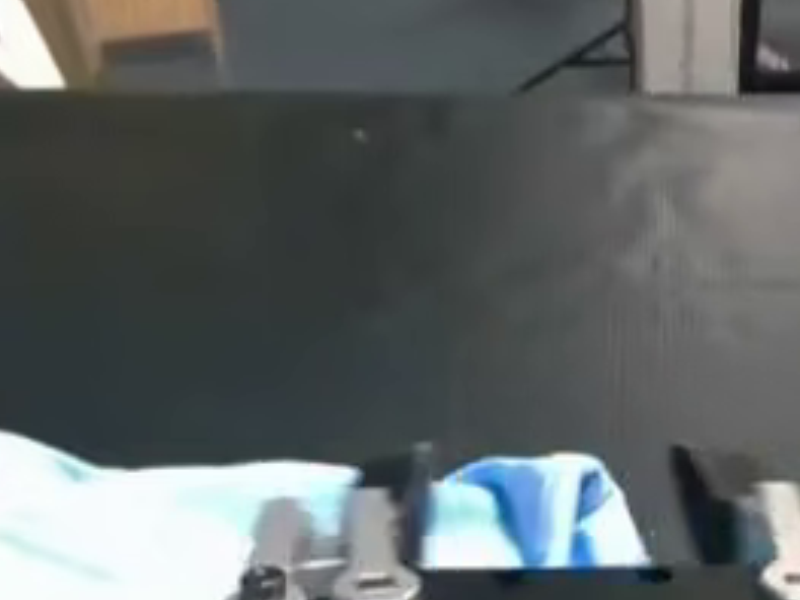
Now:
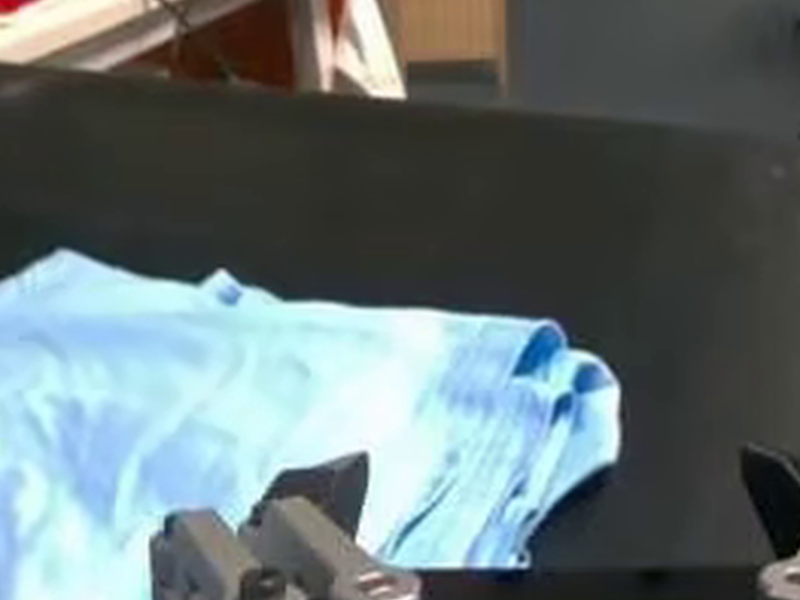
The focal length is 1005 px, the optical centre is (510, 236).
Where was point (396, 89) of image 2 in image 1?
[51, 74]
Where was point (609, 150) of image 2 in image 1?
[167, 127]
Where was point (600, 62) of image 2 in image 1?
[322, 24]
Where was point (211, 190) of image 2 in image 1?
out of view
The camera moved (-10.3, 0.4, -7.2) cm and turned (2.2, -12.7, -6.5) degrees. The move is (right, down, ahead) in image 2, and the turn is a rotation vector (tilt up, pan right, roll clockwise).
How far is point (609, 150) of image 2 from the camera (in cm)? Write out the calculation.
Same point in image 1: (167, 127)
Lens distortion: small
Without the rotation = (167, 127) rotated by (-2.2, 12.7, 6.5) degrees = (414, 146)
Disparity in x = 414 - 609 = -195 px
Pixels from centre = 414 - 510 = -96 px
Depth = (focal length · move right - pixels from centre · move ahead) / disparity = (1005 · (-10.3) - (-96) · (-7.2)) / (-195) = (-10351.5 - 691.2) / (-195) = -11042.7 / (-195) = 56.6 cm
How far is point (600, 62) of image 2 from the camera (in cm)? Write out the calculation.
Same point in image 1: (322, 24)
Lens distortion: small
Without the rotation = (322, 24) rotated by (-2.2, 12.7, 6.5) degrees = (569, 60)
Disparity in x = 569 - 600 = -31 px
Pixels from centre = 569 - 510 = 59 px
Depth = (focal length · move right - pixels from centre · move ahead) / disparity = (1005 · (-10.3) - 59 · (-7.2)) / (-31) = (-10351.5 - (-424.8)) / (-31) = -9926.7 / (-31) = 320.2 cm
